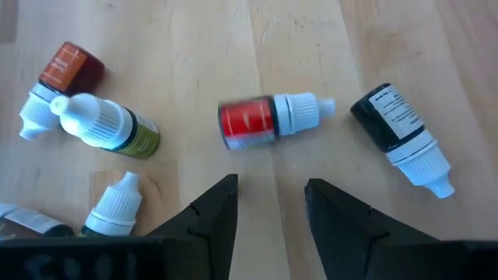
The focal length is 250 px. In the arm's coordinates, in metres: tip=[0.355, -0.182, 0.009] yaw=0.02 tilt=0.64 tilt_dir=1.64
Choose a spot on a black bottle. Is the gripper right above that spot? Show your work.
Black bottle: pixel (398, 134)
Spot straight below the gripper: (273, 188)
Offset right in the image: about 0.048 m
Offset up in the image: about 0.018 m
Image right, in the arm's axes = (cos(yaw), sin(yaw)) = (cos(0.02), sin(0.02)) = (1.000, 0.020)
Image up, in the arm's axes = (-sin(yaw), cos(yaw)) = (-0.020, 1.000)
Move = offset right * image right + offset up * image up = 0.048 * (1.000, 0.020) + 0.018 * (-0.020, 1.000) = (0.048, 0.019) m
New position = tip + move = (0.355, -0.182) + (0.048, 0.019) = (0.403, -0.163) m
Distance to move = sqrt(0.048^2 + 0.019^2) = 0.052 m
Lined up (within 0.02 m)? 0.052 >= 0.02, so no
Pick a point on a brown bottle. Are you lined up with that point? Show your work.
Brown bottle: pixel (64, 78)
Spot straight below the gripper: (273, 188)
Offset right in the image: about -0.098 m
Offset up in the image: about 0.049 m
Image right, in the arm's axes = (cos(yaw), sin(yaw)) = (cos(0.02), sin(0.02)) = (1.000, 0.020)
Image up, in the arm's axes = (-sin(yaw), cos(yaw)) = (-0.020, 1.000)
Move = offset right * image right + offset up * image up = -0.098 * (1.000, 0.020) + 0.049 * (-0.020, 1.000) = (-0.099, 0.047) m
New position = tip + move = (0.355, -0.182) + (-0.099, 0.047) = (0.256, -0.135) m
Distance to move = sqrt((-0.099)^2 + 0.047^2) = 0.110 m
Lined up (within 0.02 m)? 0.110 >= 0.02, so no
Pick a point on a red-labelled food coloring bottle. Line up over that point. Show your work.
Red-labelled food coloring bottle: pixel (268, 120)
Spot straight below the gripper: (273, 188)
Offset right in the image: about -0.002 m
Offset up in the image: about 0.025 m
Image right, in the arm's axes = (cos(yaw), sin(yaw)) = (cos(0.02), sin(0.02)) = (1.000, 0.020)
Image up, in the arm's axes = (-sin(yaw), cos(yaw)) = (-0.020, 1.000)
Move = offset right * image right + offset up * image up = -0.002 * (1.000, 0.020) + 0.025 * (-0.020, 1.000) = (-0.003, 0.025) m
New position = tip + move = (0.355, -0.182) + (-0.003, 0.025) = (0.352, -0.157) m
Distance to move = sqrt((-0.003)^2 + 0.025^2) = 0.025 m
Lined up to begin with (within 0.02 m)? 0.025 >= 0.02, so no
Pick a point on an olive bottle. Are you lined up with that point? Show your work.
Olive bottle: pixel (109, 127)
Spot straight below the gripper: (273, 188)
Offset right in the image: about -0.061 m
Offset up in the image: about 0.017 m
Image right, in the arm's axes = (cos(yaw), sin(yaw)) = (cos(0.02), sin(0.02)) = (1.000, 0.020)
Image up, in the arm's axes = (-sin(yaw), cos(yaw)) = (-0.020, 1.000)
Move = offset right * image right + offset up * image up = -0.061 * (1.000, 0.020) + 0.017 * (-0.020, 1.000) = (-0.061, 0.016) m
New position = tip + move = (0.355, -0.182) + (-0.061, 0.016) = (0.294, -0.166) m
Distance to move = sqrt((-0.061)^2 + 0.016^2) = 0.063 m
Lined up (within 0.02 m)? 0.063 >= 0.02, so no
